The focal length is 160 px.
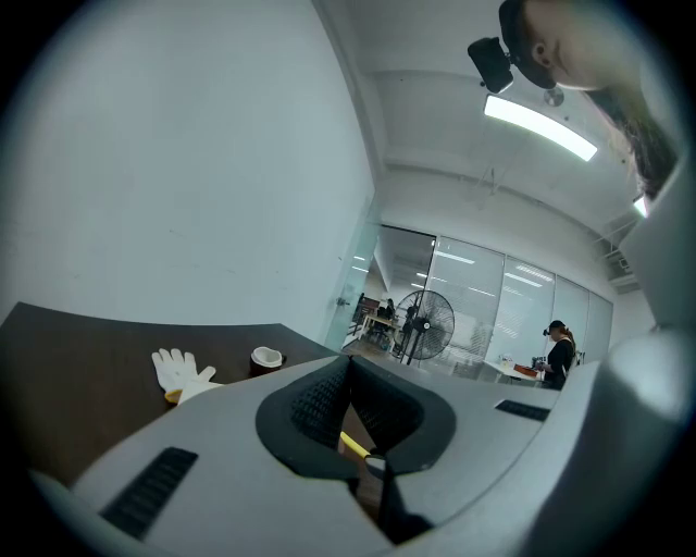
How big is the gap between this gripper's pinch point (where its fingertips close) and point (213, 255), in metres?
0.74

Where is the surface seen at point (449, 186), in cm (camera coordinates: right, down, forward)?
(186.0, -172.3, 252.6)

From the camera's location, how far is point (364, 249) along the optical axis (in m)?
2.28

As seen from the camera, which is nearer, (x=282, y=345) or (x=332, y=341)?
(x=282, y=345)

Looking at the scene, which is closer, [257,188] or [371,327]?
[257,188]

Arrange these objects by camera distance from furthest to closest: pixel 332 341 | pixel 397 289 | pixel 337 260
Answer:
pixel 397 289
pixel 332 341
pixel 337 260

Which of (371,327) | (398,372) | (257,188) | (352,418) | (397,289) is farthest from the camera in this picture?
(371,327)

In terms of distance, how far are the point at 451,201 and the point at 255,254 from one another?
10.311 ft

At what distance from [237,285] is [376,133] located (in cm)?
267.7

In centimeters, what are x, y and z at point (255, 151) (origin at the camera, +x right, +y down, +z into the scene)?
(-41.6, -56.5, 55.7)

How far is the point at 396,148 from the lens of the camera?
2.47 metres

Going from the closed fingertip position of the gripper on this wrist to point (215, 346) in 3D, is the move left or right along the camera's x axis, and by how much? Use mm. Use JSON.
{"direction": "left", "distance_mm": 507}

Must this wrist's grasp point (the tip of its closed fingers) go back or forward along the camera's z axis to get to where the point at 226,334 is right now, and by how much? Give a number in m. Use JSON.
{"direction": "forward", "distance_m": 0.506}

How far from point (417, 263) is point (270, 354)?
2824 millimetres

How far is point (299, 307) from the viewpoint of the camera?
1291 mm

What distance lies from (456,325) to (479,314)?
41.7 centimetres

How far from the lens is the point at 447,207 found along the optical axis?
8.212 ft

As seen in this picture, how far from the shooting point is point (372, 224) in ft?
7.57

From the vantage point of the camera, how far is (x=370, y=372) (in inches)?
3.61

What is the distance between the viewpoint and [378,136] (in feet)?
6.62

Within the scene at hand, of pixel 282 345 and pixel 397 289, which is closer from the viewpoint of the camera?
pixel 282 345

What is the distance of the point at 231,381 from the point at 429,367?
2.72 meters

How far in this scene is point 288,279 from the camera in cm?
107.3

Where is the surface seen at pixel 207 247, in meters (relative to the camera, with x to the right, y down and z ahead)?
(-0.565, -0.127, 0.527)

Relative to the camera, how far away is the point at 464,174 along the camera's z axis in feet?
7.16

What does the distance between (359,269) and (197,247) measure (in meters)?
1.93

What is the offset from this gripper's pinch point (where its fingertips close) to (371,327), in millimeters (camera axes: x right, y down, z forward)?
(486, 1038, 3454)
